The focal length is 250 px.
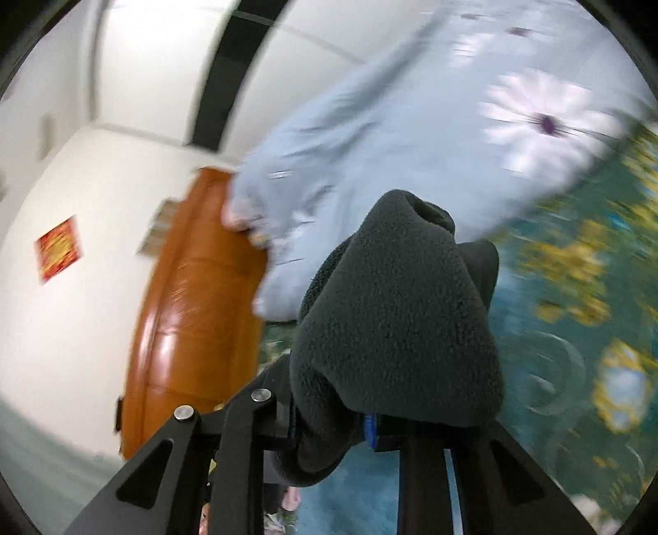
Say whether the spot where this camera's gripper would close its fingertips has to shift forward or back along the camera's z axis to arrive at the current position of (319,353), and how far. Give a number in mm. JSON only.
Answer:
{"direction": "back", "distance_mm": 60}

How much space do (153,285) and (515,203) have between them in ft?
4.214

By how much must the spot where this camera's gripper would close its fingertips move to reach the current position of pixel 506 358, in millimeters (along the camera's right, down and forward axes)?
(208, 52, 103)

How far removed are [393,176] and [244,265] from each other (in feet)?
3.098

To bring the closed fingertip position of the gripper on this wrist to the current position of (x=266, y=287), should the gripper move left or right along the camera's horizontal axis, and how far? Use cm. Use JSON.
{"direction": "left", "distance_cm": 17.2}

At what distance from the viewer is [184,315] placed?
999mm

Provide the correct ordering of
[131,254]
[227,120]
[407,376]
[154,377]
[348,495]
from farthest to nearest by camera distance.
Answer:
[227,120]
[131,254]
[154,377]
[348,495]
[407,376]

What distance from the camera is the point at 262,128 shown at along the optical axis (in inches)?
52.06

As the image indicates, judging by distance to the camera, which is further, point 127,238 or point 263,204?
point 127,238

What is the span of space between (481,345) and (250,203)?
99.4cm

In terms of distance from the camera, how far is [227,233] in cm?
121.5

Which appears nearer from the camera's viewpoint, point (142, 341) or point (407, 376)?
point (407, 376)

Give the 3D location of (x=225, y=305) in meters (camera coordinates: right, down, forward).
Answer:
(-0.477, 0.105, 1.110)

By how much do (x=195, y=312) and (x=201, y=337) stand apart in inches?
4.67

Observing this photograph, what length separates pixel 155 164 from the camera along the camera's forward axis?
4.115 feet

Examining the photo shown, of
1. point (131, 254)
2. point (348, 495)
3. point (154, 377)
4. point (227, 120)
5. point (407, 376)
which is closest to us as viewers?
point (407, 376)

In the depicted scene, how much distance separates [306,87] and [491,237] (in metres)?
1.317

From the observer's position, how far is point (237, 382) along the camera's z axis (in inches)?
40.17

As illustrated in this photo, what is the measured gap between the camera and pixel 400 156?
44.2cm

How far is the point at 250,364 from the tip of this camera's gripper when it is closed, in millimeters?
1069

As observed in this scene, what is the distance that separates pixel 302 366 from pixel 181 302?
45.28 inches

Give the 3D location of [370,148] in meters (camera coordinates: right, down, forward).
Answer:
(0.101, -0.320, 0.537)

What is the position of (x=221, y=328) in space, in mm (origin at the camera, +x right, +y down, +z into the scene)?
(-485, 207, 1064)

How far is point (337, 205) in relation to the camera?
1.888ft

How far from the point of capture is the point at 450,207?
0.327 meters

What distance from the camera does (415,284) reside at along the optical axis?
65 mm

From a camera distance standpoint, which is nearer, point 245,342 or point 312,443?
point 312,443
